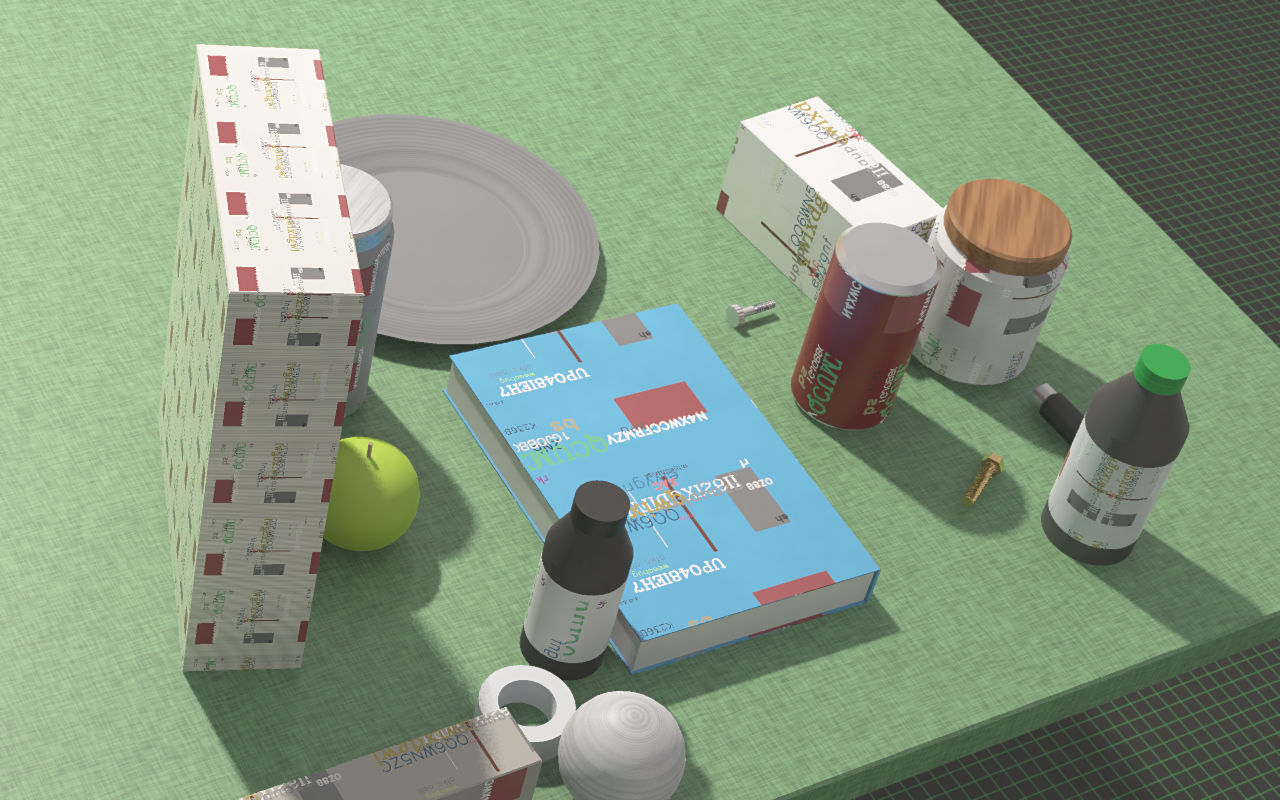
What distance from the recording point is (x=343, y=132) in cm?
169.0

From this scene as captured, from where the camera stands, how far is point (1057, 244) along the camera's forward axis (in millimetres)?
1597

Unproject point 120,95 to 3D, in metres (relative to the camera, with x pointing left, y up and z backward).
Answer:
(0.345, 0.202, -1.692)

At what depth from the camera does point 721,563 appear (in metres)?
1.450

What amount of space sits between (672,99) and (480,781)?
0.674 m

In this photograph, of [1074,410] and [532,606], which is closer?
[532,606]

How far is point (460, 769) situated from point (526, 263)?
17.68 inches

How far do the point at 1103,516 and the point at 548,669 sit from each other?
36.0 cm

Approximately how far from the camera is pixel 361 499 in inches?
55.11

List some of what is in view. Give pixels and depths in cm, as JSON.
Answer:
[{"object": "bottle", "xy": [579, 584], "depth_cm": 135.0}]

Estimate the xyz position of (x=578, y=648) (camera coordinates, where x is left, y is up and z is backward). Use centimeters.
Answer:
(3.3, -13.5, -138.5)

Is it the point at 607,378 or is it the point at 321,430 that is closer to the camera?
the point at 321,430

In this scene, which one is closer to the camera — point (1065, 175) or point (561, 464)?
point (561, 464)

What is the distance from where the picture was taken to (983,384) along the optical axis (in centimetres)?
164.6

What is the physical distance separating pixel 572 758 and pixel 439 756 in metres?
0.069

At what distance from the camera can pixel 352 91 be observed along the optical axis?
174.5 cm

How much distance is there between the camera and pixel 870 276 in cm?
151.6

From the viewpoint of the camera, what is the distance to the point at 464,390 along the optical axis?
1526 mm
